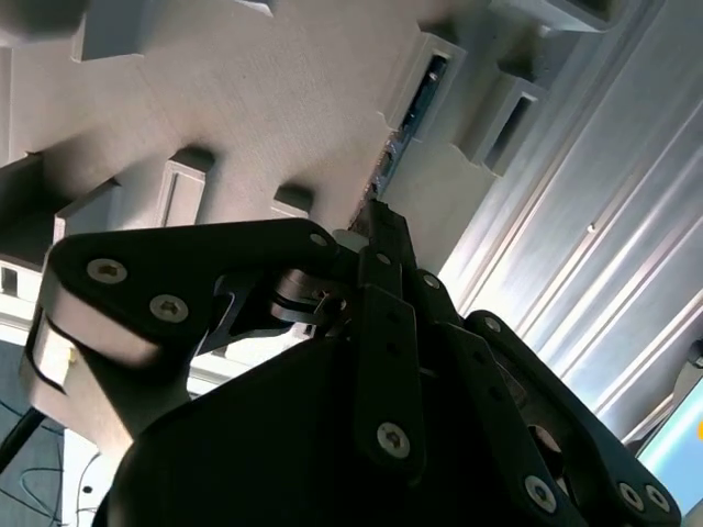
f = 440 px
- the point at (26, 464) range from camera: 1693 mm
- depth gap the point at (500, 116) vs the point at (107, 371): 89 mm
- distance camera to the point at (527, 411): 104 mm
